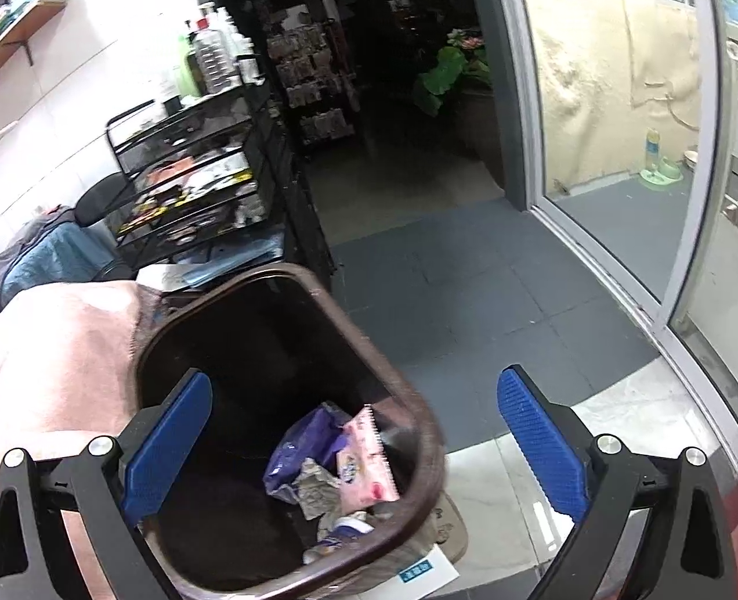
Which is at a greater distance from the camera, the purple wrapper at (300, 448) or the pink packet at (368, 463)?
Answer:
The purple wrapper.
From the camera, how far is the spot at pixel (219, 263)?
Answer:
70.1 centimetres.
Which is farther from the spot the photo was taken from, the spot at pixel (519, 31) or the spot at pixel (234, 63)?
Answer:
The spot at pixel (519, 31).
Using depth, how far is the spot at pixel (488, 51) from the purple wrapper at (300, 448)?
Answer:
142.4 centimetres.
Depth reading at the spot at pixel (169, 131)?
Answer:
61.7 centimetres.
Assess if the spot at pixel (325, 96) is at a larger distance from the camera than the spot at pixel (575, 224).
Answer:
Yep.
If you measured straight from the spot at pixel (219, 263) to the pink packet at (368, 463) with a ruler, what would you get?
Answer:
53.5 centimetres.
